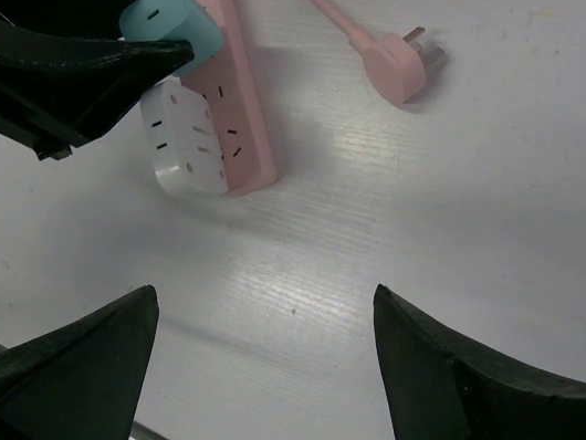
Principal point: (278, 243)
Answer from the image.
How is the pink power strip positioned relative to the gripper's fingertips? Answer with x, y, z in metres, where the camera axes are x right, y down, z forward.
(-0.030, -0.125, 0.134)
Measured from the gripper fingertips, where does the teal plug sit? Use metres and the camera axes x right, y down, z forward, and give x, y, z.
(-0.054, -0.141, 0.082)
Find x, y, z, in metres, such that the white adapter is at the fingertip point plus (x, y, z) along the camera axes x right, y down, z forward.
(-0.045, -0.065, 0.093)
